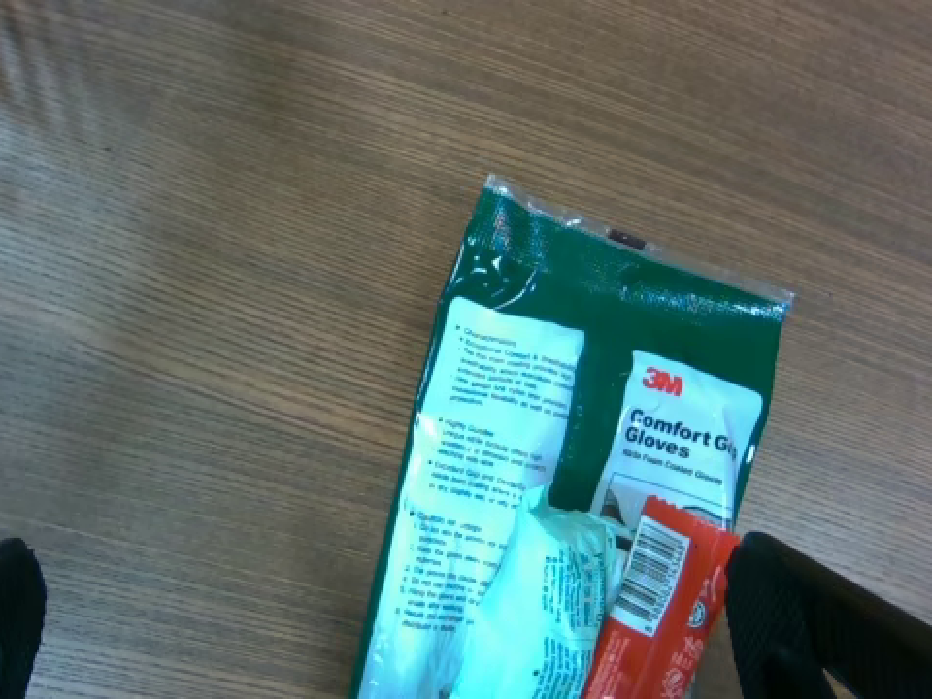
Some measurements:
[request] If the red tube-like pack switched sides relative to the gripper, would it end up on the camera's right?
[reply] No.
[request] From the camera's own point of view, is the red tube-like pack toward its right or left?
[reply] Right.
